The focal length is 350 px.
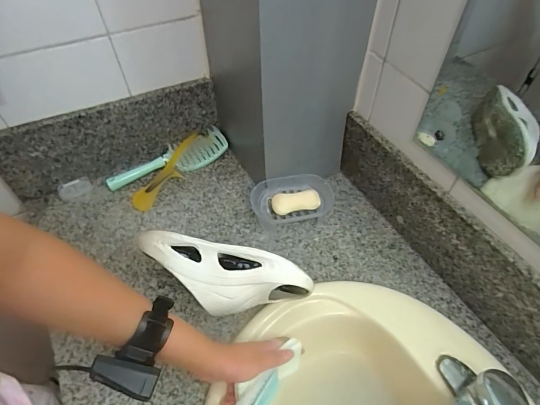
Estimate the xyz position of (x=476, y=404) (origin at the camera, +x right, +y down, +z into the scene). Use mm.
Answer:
(264, 258, 429)

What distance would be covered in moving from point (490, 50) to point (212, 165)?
107.5 cm

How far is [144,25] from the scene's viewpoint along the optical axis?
23.57 inches

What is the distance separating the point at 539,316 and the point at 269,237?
428 millimetres

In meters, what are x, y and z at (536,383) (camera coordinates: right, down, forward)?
(0.395, 0.268, 0.490)

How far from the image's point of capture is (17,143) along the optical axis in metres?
0.62

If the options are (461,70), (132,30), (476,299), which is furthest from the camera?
(461,70)

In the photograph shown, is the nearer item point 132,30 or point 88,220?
point 132,30

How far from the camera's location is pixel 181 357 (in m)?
0.42

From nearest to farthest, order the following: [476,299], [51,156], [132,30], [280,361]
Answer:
[280,361] → [476,299] → [132,30] → [51,156]

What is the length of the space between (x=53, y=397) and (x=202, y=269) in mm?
276

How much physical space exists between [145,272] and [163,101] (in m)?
0.33

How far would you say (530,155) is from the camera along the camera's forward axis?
644mm

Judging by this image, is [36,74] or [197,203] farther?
[197,203]

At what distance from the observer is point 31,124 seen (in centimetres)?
61.4

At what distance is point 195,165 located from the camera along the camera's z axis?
2.460 feet

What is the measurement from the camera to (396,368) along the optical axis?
518 millimetres

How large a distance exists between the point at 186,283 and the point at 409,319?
0.35 metres

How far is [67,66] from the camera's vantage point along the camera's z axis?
23.10 inches

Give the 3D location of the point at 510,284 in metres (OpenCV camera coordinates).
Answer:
(0.341, 0.117, 0.471)

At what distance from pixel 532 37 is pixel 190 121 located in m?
1.37

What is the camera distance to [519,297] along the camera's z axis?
467 mm
